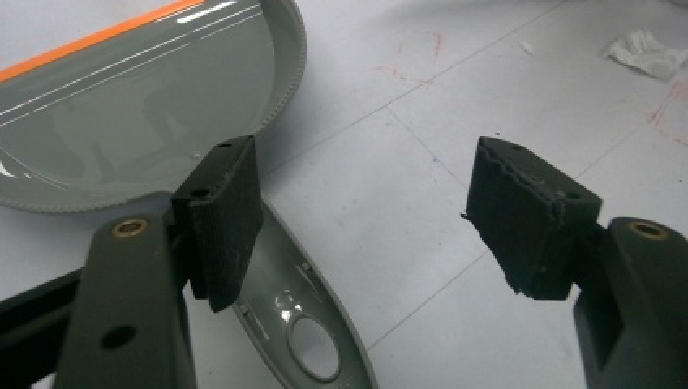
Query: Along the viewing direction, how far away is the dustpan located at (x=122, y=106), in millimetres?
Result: 193
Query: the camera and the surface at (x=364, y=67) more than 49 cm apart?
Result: nope
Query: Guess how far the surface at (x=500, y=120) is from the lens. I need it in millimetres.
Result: 194
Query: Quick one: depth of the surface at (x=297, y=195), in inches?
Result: 6.8
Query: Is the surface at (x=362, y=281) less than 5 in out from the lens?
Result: nope
